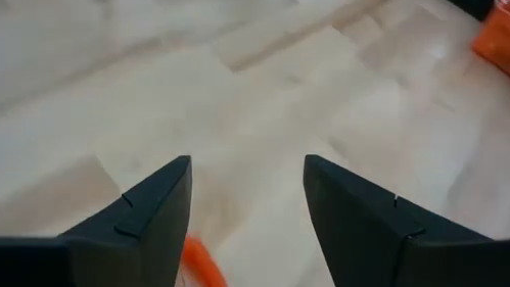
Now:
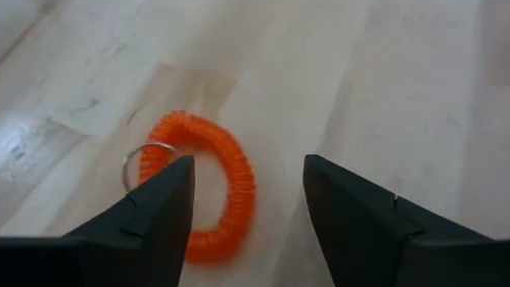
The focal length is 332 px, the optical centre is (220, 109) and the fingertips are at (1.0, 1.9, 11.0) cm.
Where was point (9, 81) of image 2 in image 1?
[76, 101]
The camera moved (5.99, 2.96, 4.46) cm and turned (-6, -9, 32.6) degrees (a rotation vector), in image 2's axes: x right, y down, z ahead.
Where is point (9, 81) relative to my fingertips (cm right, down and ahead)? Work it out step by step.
Same point in image 1: (76, 101)
Lens distortion: small
Corrected for the turn = (76, 101) rotated by (6, 9, -32.6) degrees = (140, 130)
Shift in x = 140 - 9 = 131 px
Pixels from centre = 140 - 220 = -80 px
Depth = (focal length * move right - pixels from centre * move ahead) / shift = (332 * 5.99 - (-80) * 4.46) / 131 = (1988.68 - (-356.8)) / 131 = 2345.48 / 131 = 17.9 cm
Right of the camera = (x - centre x) * depth / focal length = (9 - 220) * 17.9 / 332 = -11.4 cm
Down from the camera = (y - centre y) * depth / focal length = (81 - 109) * 17.9 / 332 = -1.5 cm
Offset = (right, down, depth) - fingertips = (-11.4, -1.5, 17.9) - (1.0, 1.9, 11.0) = (-12.4, -3.4, 6.9) cm
Would the fingertips close on that exact spot? no
